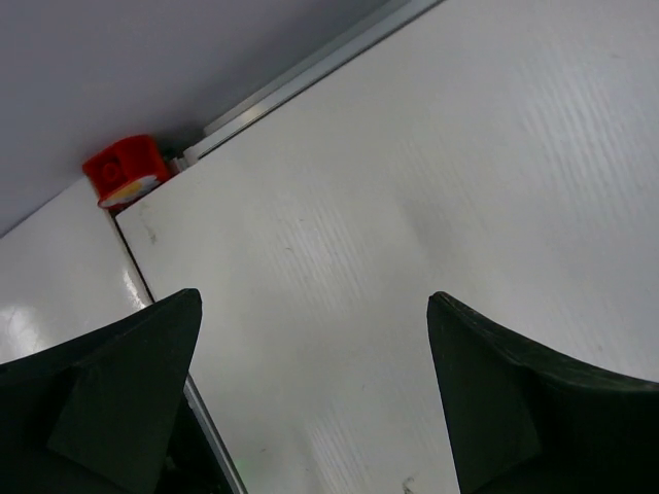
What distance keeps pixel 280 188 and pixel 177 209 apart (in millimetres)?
89

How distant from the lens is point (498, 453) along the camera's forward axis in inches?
3.38

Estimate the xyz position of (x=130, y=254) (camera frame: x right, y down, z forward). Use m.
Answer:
(-0.166, 0.001, 0.340)

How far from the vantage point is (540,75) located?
0.726 feet

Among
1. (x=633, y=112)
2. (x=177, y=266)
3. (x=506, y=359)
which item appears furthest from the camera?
(x=177, y=266)

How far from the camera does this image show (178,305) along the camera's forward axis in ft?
0.425

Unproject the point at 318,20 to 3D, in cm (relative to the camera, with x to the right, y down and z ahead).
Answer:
(-0.4, -15.3, 26.1)

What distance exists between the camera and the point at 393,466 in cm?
28.9

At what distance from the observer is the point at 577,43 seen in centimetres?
21.3

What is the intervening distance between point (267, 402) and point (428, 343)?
137 millimetres

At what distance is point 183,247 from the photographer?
0.316 metres

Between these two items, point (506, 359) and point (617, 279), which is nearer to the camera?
point (506, 359)

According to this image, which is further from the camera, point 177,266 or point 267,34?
point 177,266

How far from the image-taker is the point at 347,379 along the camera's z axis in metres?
0.290

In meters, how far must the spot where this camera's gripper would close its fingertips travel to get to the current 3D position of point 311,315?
0.144

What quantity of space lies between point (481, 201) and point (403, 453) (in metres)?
0.184

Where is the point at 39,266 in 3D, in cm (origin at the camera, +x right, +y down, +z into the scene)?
(-26.5, 1.2, 36.9)

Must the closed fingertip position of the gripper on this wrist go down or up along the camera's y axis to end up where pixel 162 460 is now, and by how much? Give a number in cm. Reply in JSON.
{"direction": "down", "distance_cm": 4.4}

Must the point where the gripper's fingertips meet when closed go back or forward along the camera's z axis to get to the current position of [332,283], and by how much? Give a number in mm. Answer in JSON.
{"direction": "forward", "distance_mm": 132}

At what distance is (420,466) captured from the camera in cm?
28.3

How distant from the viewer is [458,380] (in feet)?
0.366

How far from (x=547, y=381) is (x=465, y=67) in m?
0.215

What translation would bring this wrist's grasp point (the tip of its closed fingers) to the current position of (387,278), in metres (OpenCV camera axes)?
(0.047, 0.000, 0.119)

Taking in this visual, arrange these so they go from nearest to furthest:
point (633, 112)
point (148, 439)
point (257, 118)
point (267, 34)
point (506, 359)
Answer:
point (506, 359) < point (148, 439) < point (633, 112) < point (267, 34) < point (257, 118)

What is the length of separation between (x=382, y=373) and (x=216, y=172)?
0.187 meters

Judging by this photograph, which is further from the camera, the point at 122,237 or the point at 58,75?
the point at 122,237

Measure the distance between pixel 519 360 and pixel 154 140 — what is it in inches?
12.75
